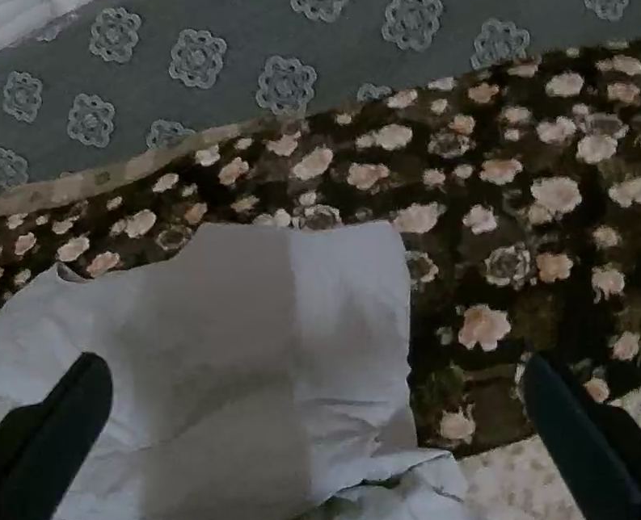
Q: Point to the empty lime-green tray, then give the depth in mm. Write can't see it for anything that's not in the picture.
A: can't see it
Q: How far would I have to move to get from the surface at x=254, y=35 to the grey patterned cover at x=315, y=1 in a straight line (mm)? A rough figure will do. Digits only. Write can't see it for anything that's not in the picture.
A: 91
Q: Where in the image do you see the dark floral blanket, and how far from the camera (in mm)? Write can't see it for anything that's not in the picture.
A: x=558, y=178, 415 millimeters
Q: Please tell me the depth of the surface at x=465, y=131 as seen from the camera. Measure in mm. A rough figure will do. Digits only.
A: 503
